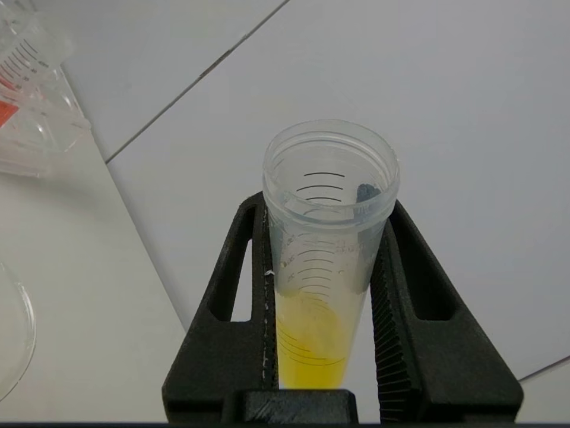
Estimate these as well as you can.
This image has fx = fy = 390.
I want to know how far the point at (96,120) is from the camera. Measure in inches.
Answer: 18
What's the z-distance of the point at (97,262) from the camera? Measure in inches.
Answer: 14
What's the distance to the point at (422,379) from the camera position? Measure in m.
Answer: 0.07
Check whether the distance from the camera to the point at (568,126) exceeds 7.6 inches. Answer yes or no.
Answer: yes
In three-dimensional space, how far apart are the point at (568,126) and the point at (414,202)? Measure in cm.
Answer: 12
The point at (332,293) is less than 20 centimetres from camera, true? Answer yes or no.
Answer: yes
